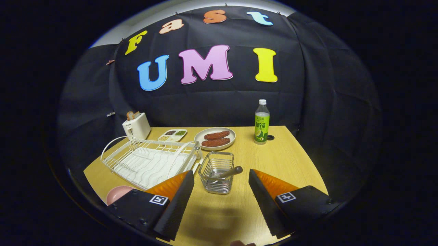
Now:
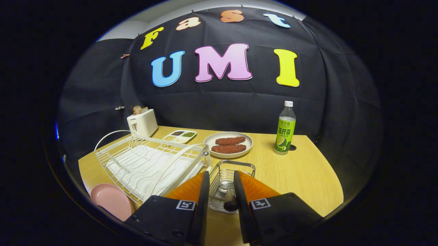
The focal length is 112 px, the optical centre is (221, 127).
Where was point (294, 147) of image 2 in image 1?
[272, 137]
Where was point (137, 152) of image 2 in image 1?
[139, 154]
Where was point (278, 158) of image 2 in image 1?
[257, 148]
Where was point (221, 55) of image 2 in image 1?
[204, 57]
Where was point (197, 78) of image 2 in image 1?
[183, 81]
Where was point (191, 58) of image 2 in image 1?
[175, 61]
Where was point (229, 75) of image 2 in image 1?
[212, 76]
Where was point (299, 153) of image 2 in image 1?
[276, 142]
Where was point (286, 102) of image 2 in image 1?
[260, 101]
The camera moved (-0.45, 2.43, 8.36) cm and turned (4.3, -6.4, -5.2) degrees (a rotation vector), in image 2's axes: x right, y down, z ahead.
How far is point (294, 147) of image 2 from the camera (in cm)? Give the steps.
Same point in image 1: (272, 137)
Lens distortion: too large to triangulate
Depth ≈ 38.9 cm
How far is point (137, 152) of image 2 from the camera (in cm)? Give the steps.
Same point in image 1: (139, 154)
Lens distortion: too large to triangulate
Depth ≈ 36.7 cm
